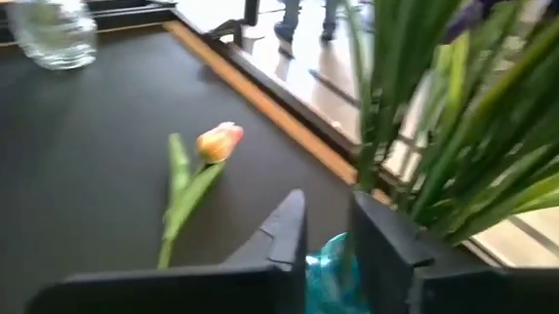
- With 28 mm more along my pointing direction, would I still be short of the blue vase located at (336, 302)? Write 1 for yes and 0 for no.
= 0
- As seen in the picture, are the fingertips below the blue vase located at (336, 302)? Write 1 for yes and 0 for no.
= 0
